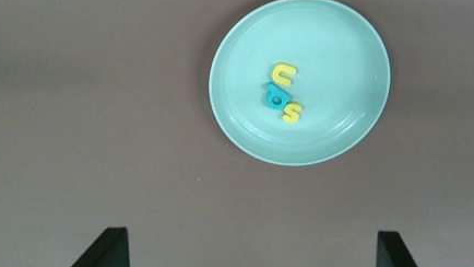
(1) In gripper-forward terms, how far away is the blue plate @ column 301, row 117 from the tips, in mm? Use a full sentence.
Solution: Counting only the direction the gripper points, the blue plate @ column 301, row 117 is ahead of the jaw tips by 334 mm.
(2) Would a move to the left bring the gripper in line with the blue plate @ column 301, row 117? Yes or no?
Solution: No.
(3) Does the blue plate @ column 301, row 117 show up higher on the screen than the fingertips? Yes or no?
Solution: Yes.
